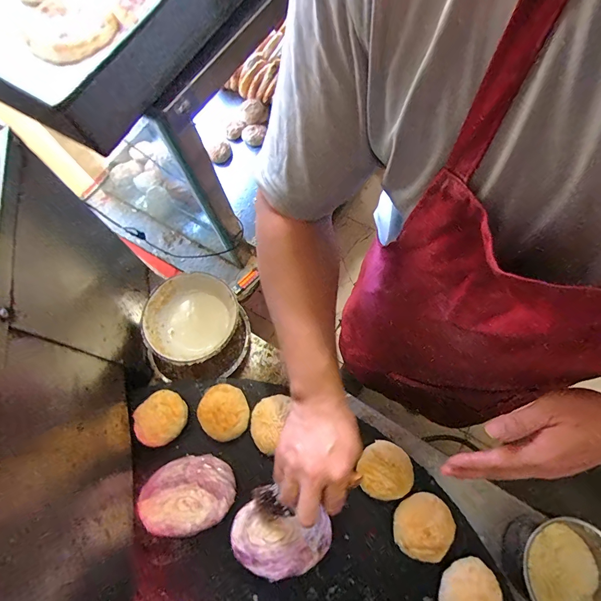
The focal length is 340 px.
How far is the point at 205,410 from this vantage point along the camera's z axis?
0.483 metres

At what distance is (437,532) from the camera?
43.3 centimetres

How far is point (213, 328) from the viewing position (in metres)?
0.601

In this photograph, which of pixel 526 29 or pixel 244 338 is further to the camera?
pixel 244 338

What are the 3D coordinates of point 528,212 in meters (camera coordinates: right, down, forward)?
(0.136, -0.053, 0.204)

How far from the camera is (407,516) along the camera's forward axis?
44.8cm

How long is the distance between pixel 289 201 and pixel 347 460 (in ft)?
0.877

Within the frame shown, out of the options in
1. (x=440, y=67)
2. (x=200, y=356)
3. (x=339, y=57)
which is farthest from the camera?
(x=200, y=356)

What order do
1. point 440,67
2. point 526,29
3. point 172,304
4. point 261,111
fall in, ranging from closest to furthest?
point 526,29
point 440,67
point 172,304
point 261,111

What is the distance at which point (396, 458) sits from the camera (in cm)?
46.2

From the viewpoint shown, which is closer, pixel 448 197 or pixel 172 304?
pixel 448 197

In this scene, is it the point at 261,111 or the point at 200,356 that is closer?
the point at 200,356

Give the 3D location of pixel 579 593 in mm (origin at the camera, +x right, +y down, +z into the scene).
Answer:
(366, 384, 447)

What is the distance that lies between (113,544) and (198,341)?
0.292 meters

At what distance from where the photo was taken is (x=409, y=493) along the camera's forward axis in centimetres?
46.0

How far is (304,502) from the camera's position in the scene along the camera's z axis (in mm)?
343

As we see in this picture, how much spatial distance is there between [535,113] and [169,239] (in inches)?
34.22

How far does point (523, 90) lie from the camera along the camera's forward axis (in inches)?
6.61

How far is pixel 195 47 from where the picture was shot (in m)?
0.464

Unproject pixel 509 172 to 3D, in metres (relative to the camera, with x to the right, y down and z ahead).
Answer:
(0.118, -0.072, 0.192)

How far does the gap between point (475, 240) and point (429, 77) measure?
10.4 cm

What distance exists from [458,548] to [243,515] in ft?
0.940
